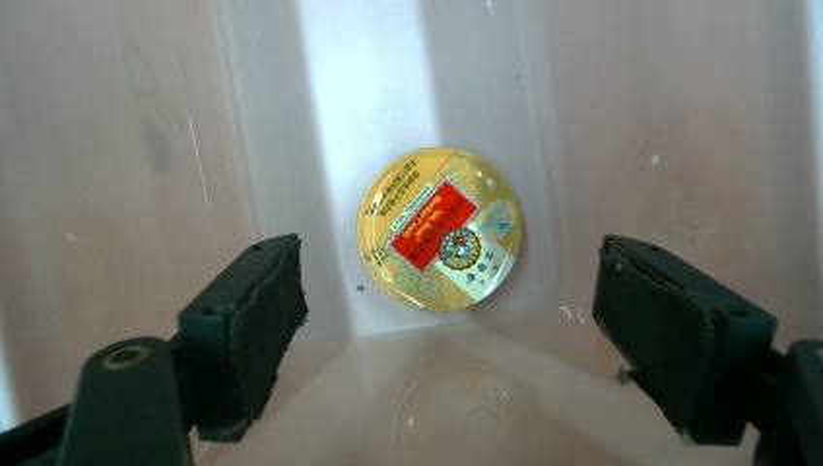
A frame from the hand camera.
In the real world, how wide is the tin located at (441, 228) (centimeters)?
about 6.8 cm
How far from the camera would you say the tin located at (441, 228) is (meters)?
about 0.177 m
